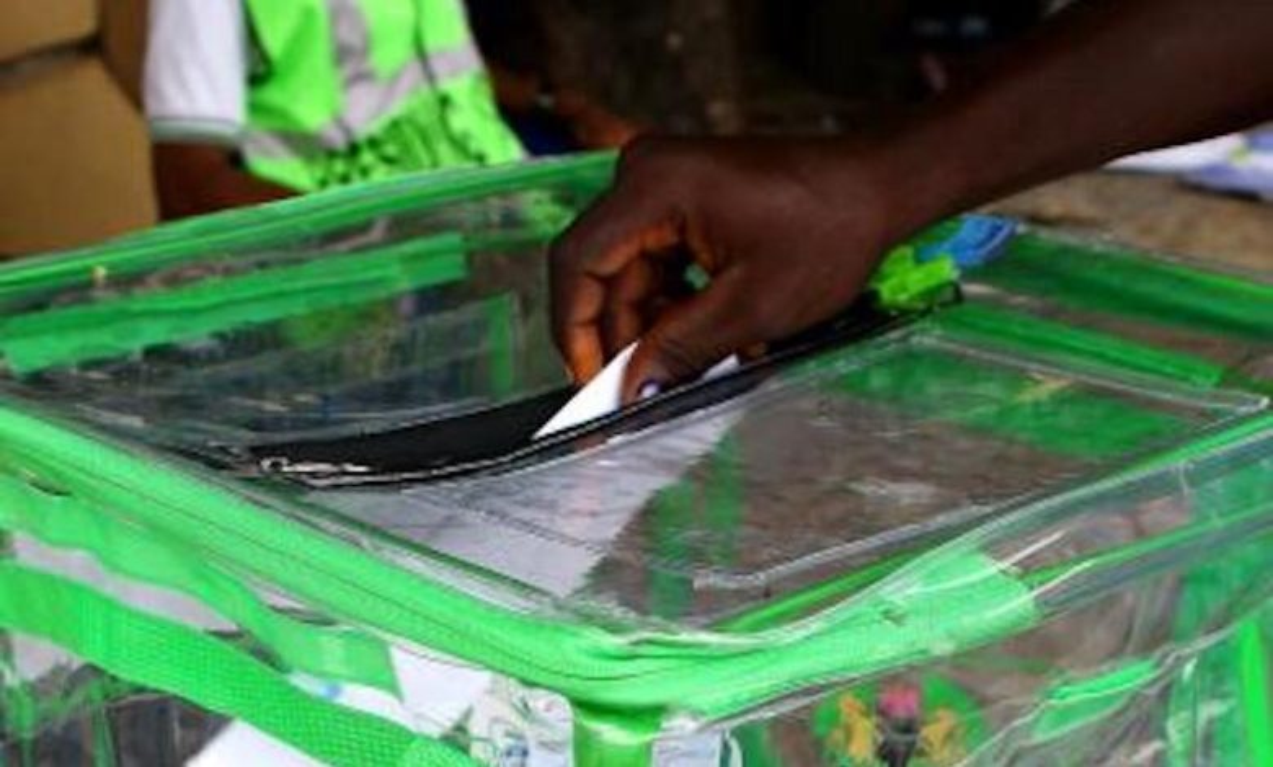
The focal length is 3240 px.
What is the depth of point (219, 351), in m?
1.542
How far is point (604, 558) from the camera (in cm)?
124.7
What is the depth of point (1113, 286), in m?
1.581
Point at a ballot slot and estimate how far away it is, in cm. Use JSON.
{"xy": [529, 413], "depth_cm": 145.5}
